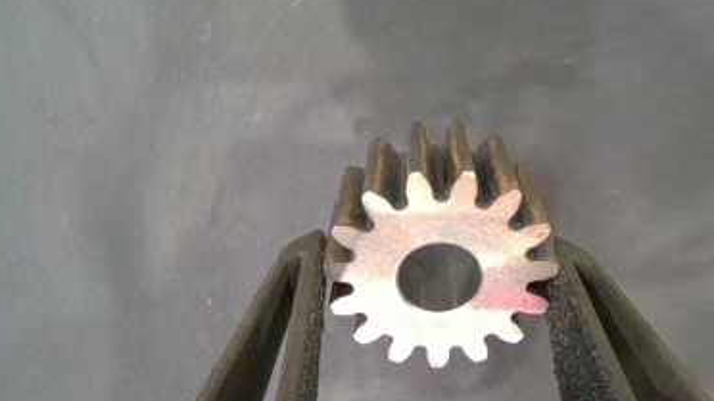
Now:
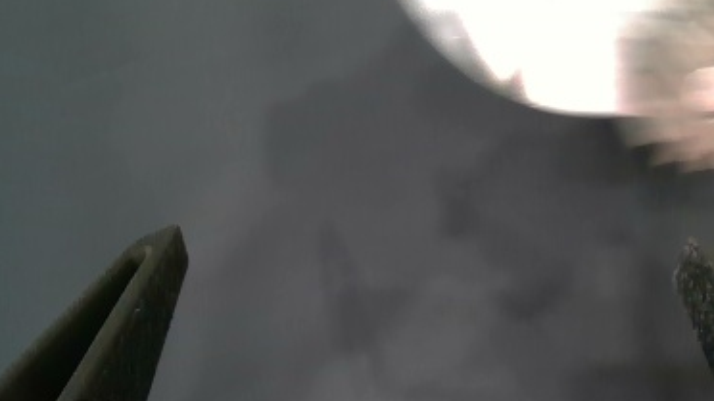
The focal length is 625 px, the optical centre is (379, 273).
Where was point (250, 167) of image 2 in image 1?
[322, 12]
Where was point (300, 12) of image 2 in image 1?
out of view
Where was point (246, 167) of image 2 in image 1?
[317, 12]
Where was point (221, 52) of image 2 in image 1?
out of view
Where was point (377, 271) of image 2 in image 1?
hidden
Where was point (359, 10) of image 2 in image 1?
out of view
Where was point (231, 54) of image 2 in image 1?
out of view
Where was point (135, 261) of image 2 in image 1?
on the gripper
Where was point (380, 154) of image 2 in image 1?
out of view
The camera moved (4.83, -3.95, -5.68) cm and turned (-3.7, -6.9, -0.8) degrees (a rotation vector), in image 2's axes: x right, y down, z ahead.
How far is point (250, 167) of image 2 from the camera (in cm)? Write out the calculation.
In image 1: (322, 12)
Lens distortion: small
Corrected for the turn = (322, 12) rotated by (3.7, 6.9, 0.8) degrees = (401, -36)
Parallax in y = -36 - 167 = -203 px
Pixels from centre = -36 - 273 = -309 px
Depth = (focal length * move down - pixels from centre * move ahead) / parallax = (625 * (-3.95) - (-309) * (-5.68)) / (-203) = (-2468.75 - 1755.12) / (-203) = -4223.87 / (-203) = 20.8 cm
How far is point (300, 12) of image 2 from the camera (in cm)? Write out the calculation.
In image 1: out of view, so can't triangulate
Estimated depth: about 17.7 cm
